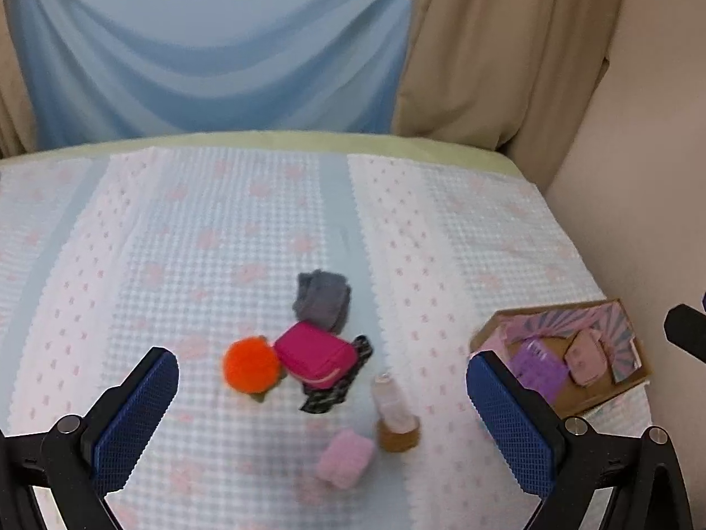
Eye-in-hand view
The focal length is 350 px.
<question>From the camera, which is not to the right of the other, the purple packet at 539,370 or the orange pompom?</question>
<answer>the orange pompom</answer>
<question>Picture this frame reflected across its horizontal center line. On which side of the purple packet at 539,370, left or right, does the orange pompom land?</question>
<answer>left</answer>
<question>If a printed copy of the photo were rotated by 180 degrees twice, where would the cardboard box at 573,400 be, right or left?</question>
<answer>right</answer>
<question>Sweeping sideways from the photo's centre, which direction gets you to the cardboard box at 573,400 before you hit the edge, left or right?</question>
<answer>right</answer>
